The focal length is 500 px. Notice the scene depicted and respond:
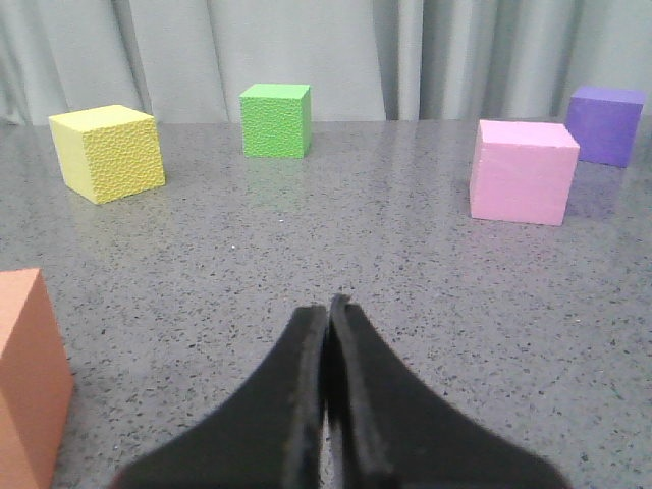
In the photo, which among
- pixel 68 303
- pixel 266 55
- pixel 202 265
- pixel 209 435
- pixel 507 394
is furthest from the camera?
pixel 266 55

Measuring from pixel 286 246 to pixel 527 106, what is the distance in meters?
0.44

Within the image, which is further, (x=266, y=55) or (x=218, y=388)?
(x=266, y=55)

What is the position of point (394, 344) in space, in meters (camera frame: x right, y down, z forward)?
(0.033, 0.060, 0.245)

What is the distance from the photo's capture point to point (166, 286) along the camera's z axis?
0.29m

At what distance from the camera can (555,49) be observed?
24.33 inches

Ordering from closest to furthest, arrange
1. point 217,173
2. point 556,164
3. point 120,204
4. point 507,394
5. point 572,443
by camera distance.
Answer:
1. point 572,443
2. point 507,394
3. point 556,164
4. point 120,204
5. point 217,173

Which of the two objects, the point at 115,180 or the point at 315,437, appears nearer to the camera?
the point at 315,437

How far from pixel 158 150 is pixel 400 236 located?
215 millimetres

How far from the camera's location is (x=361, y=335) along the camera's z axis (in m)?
0.10

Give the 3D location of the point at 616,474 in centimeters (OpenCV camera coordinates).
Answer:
(10.5, 9.1, 18.1)

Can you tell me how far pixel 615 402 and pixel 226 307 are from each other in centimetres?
18.9

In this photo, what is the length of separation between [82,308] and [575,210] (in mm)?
345

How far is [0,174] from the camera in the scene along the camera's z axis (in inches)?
17.94

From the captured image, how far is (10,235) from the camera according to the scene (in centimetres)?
34.8

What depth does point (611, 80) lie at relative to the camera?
64.2 cm

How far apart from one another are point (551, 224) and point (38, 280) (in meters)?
0.32

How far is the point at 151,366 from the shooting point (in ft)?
0.76

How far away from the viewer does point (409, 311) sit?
269 millimetres

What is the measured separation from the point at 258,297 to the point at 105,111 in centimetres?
24.2

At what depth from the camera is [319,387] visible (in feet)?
0.30

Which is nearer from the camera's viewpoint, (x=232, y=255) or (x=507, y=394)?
(x=507, y=394)

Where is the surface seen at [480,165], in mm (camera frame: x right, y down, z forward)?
(109, -40, 354)
